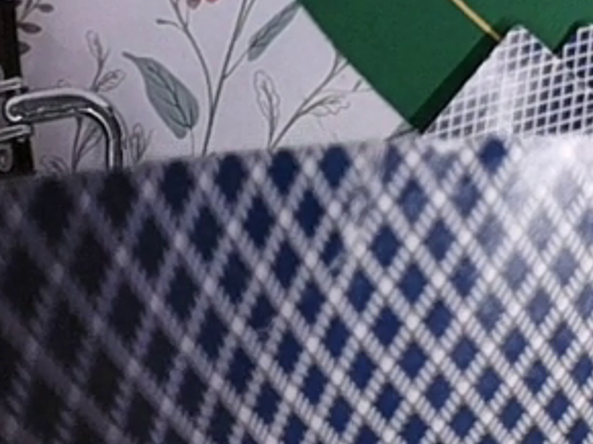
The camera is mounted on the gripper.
Input: How far back from the lens is the spot at (546, 86)?
Output: 18.5 cm
Input: Where along the depth axis is the spot at (127, 3), counting from the camera?
Output: 22.0 cm
Input: How far back from the lens is the spot at (589, 371)?
Output: 5.3 cm
Input: Which is nearer to us in this shot, the spot at (103, 121) or the spot at (391, 391)?
Output: The spot at (391, 391)
Input: Compute the depth of the spot at (471, 27) in camera coordinates.
Output: 19.4 cm
Input: Find the depth of the spot at (534, 111).
Output: 18.6 cm
Input: How distant is the spot at (127, 3) from the spot at (589, 371)?
Output: 20.3 cm
